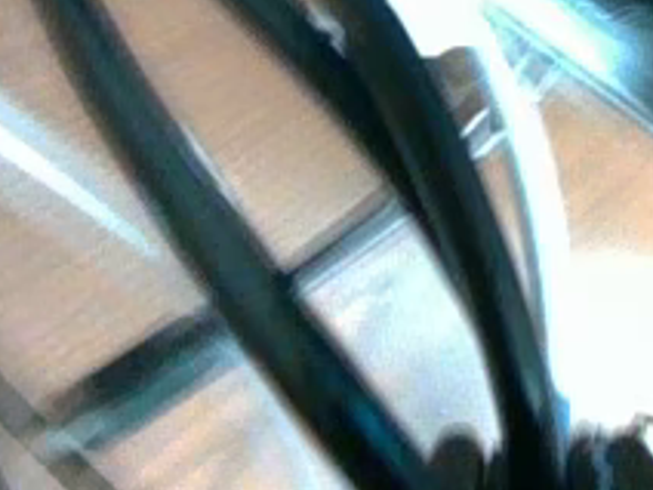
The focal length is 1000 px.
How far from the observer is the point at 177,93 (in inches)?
12.59

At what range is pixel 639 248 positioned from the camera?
2.308ft

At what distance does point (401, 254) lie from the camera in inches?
17.12

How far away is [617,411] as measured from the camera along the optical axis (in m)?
0.692

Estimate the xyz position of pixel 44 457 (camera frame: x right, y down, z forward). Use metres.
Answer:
(-0.072, 0.056, 0.296)

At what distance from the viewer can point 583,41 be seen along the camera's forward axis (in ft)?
0.413

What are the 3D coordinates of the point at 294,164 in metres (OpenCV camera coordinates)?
(-0.010, -0.029, 0.369)

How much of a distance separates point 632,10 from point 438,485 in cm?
7.3

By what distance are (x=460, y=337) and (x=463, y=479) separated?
40.6 centimetres

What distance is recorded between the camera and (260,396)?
0.368 m

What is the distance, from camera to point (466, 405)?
1.627 ft

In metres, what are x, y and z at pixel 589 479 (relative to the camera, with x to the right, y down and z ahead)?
(0.021, 0.019, 0.081)

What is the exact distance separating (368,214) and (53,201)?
152mm

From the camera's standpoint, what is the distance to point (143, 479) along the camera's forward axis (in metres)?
0.327

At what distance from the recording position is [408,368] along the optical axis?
1.477ft
